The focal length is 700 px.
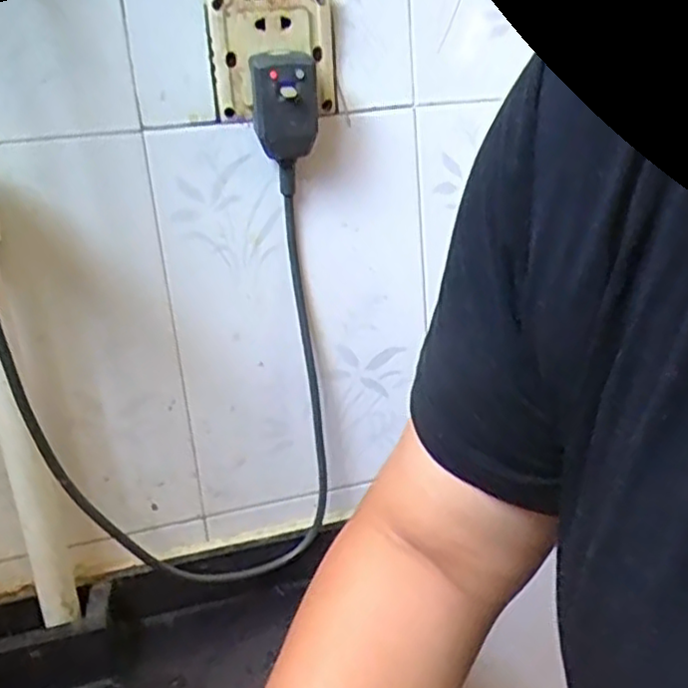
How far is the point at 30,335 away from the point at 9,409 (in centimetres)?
5.0

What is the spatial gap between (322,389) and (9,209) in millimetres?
257

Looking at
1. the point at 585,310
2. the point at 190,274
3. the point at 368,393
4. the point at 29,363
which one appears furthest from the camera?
the point at 368,393

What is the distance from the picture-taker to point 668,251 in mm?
224

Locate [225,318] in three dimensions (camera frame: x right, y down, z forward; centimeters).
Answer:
(-8.9, -1.9, 52.8)

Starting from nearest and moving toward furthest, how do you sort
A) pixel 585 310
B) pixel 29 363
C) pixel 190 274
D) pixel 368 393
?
pixel 585 310, pixel 29 363, pixel 190 274, pixel 368 393

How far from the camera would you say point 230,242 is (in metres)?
0.514

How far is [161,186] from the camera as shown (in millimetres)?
488

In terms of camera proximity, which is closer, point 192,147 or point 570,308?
point 570,308

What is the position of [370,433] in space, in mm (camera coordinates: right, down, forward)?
(22, 74, 583)

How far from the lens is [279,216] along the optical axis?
52.1 centimetres

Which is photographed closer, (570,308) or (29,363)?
(570,308)

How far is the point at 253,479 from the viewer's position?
22.56 inches

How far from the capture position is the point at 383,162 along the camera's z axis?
1.737 feet

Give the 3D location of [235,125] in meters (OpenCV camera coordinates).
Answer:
(-0.076, -0.154, 0.495)

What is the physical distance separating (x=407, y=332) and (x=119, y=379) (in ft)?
0.737

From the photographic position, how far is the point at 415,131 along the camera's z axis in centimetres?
53.1

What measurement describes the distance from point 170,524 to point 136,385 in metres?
0.120

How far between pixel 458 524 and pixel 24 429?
301 millimetres

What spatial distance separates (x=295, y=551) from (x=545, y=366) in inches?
14.23

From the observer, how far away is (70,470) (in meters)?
0.509

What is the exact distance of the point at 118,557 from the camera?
1.825 feet

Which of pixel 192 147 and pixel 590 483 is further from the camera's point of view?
pixel 192 147
